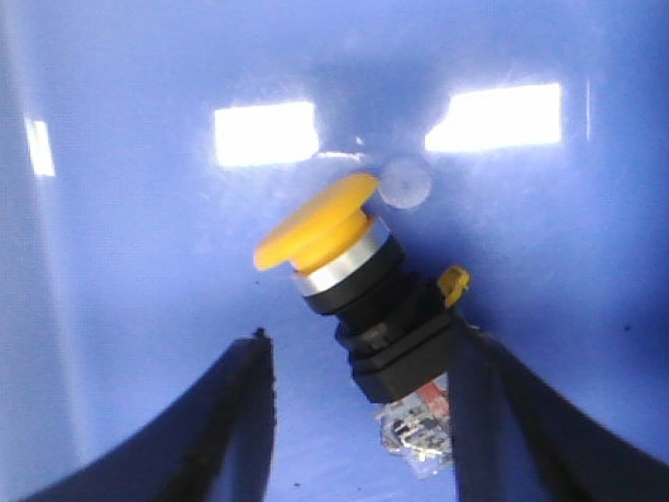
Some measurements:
Operator: From where this photo was taken, how far away is the point at (84, 175)?
A. 0.51 m
B. 0.18 m
C. 0.31 m
Robot: B
Operator: What's the depth to the point at (238, 409)?
A. 0.10 m
B. 0.19 m
Robot: A
Operator: depth of the yellow-capped push-button switch at (362, 293)
A. 0.15 m
B. 0.11 m
C. 0.08 m
Robot: A
Operator: What's the distance to the glossy blue plastic floor at (104, 134) from the camera position?
A. 0.09 m
B. 0.04 m
C. 0.02 m
D. 0.18 m
Robot: D
Operator: I need to know which of the point at (664, 374) and the point at (209, 477) is farther from the camera.
A. the point at (209, 477)
B. the point at (664, 374)
Robot: B
Operator: need distance the glossy blue plastic floor at (104, 134) to the yellow-capped push-button switch at (362, 293)
A. 0.09 m
B. 0.05 m
C. 0.02 m
D. 0.01 m
Robot: A
